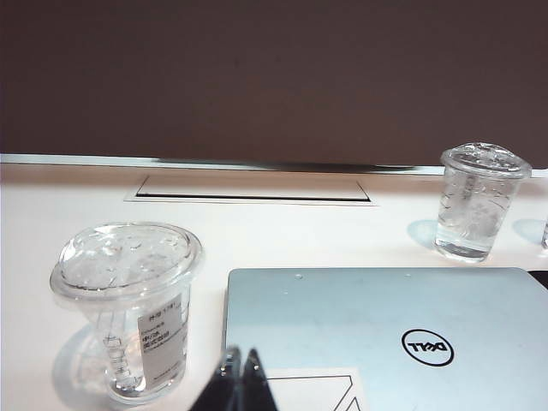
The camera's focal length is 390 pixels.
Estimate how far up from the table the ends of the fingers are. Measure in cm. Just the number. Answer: 17.4
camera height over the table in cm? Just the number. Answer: 24.8
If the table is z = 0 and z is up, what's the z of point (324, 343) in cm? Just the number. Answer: 2.0
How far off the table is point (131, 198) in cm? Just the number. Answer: 0.0
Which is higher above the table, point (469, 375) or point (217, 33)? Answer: point (217, 33)
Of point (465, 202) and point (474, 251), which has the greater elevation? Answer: point (465, 202)
